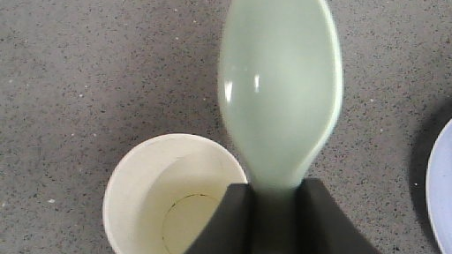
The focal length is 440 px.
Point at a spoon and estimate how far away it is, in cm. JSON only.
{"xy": [279, 71], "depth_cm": 11.8}
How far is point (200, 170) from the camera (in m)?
0.336
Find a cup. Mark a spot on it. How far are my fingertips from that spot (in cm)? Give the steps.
Where the fingertips would meet: pixel (275, 210), depth ≈ 12.0 cm
Cup: pixel (165, 190), depth ≈ 34.9 cm
Forward = object depth − fingertip depth = 34.9 − 12.0 = 22.9 cm
Right of the fingertips ≈ -8.7 cm
Down from the fingertips ≈ 4.0 cm
Total distance = √(forward² + right² + down²) = √(22.9² + (-8.7)² + 4.0²) = 24.8 cm
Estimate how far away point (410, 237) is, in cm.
38.7
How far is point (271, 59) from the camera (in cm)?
11.9
